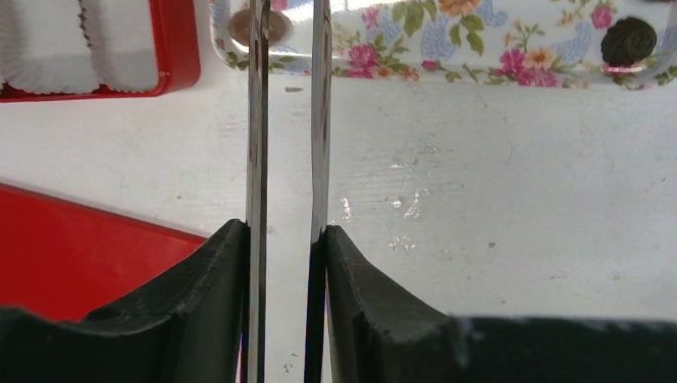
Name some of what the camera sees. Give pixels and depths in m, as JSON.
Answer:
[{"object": "box", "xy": [180, 24], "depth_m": 0.271}, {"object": "tray", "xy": [443, 45], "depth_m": 0.293}, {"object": "table", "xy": [483, 187], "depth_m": 0.326}, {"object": "lid", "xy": [55, 249], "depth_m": 0.356}, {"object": "chocolate", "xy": [628, 38], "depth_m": 0.275}]

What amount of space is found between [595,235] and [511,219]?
0.06 m

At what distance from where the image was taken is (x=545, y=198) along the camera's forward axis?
326 mm

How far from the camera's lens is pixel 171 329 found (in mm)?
61

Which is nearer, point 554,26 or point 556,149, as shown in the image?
point 554,26

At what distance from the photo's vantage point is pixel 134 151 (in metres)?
0.33

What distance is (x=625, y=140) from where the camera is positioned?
311 mm

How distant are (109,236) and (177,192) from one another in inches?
2.88

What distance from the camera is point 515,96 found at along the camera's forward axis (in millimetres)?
305

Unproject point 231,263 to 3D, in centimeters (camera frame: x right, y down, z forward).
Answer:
(-2.6, 1.7, 10.4)

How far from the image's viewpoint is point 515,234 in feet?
1.10

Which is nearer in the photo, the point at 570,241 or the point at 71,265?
the point at 570,241

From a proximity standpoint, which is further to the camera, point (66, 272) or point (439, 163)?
point (66, 272)

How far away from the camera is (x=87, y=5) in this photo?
279 mm

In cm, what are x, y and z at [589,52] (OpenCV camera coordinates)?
(16.0, -8.9, 29.2)

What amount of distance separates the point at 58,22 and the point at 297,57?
17.4cm

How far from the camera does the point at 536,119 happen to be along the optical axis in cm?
30.9

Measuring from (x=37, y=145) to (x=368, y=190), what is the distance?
0.27 meters
